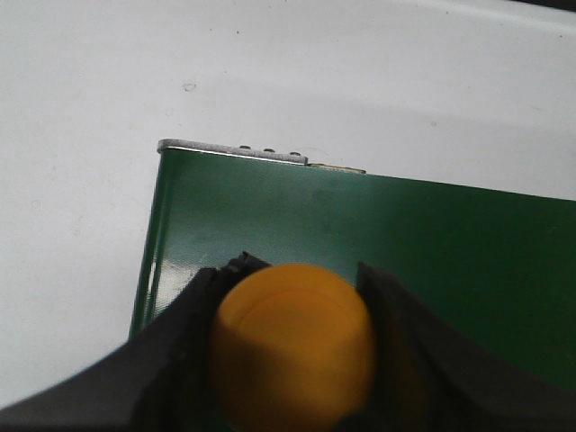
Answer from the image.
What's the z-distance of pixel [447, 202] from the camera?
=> 245 millimetres.
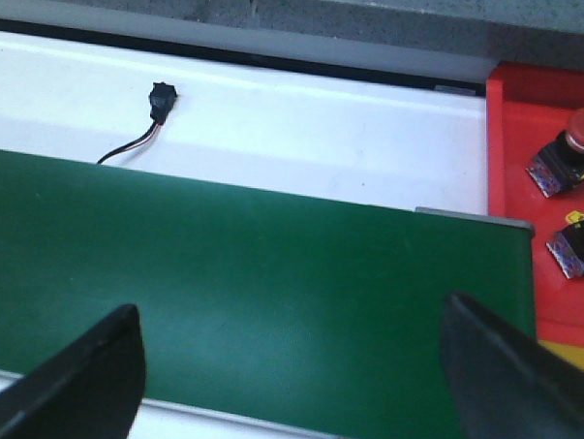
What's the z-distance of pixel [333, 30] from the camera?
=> 407 millimetres.
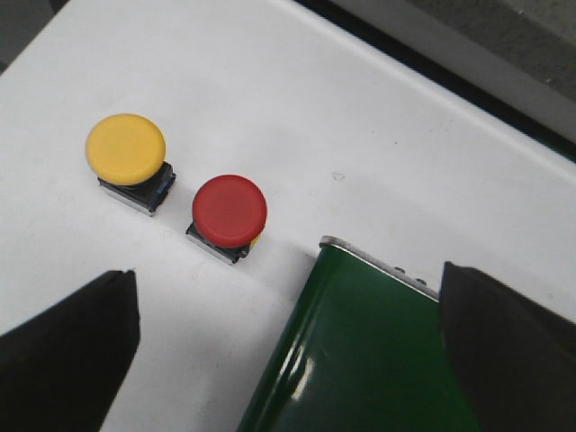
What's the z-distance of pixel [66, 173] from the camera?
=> 282 millimetres.
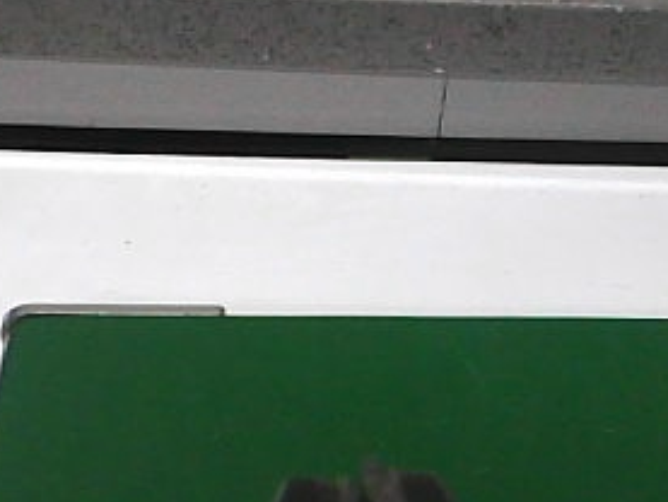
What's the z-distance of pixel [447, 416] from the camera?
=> 401 millimetres.
